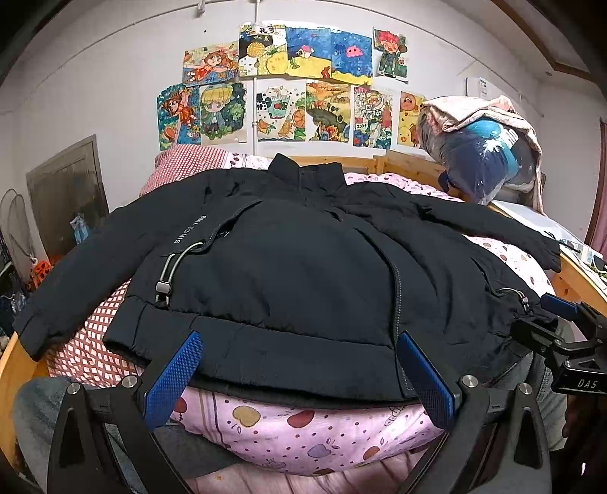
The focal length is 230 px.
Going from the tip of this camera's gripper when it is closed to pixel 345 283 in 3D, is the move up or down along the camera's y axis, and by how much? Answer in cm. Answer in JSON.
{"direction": "up", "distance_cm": 2.1}

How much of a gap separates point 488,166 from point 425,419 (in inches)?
29.08

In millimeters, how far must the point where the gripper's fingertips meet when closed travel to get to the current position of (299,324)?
10

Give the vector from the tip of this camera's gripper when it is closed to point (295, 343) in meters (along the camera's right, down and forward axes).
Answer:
(-0.003, 0.012, 0.004)

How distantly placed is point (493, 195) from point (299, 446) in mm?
818

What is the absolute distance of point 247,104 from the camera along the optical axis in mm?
993

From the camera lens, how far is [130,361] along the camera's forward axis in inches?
4.81

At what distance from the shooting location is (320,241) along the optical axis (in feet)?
0.61

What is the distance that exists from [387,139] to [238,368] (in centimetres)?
145.9

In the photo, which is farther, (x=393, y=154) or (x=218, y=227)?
(x=393, y=154)

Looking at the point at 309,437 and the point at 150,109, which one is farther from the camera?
the point at 150,109

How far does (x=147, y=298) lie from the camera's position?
5.52 inches

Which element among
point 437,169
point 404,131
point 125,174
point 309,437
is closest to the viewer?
point 309,437

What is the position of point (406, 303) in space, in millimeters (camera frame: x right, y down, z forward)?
(85, 31, 173)

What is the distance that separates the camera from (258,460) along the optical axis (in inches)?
5.60

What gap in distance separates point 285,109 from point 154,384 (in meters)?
1.30

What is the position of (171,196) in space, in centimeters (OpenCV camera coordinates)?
(-22.5, -11.8, 35.5)

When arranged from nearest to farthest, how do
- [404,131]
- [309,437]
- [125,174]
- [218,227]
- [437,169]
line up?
1. [309,437]
2. [218,227]
3. [437,169]
4. [125,174]
5. [404,131]

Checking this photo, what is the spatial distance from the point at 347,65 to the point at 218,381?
4.771 ft

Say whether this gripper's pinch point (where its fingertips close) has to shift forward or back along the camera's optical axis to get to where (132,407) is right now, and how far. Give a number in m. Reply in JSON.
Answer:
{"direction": "back", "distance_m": 0.082}

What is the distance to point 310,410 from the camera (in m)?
0.14

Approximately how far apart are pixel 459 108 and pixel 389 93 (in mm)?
700

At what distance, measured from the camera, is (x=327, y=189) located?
61.4 centimetres

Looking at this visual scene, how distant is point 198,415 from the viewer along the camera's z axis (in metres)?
0.13

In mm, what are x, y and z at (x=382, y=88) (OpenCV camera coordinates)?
(481, -1021, 1022)

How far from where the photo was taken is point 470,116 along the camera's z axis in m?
0.50

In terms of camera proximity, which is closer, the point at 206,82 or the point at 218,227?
the point at 218,227
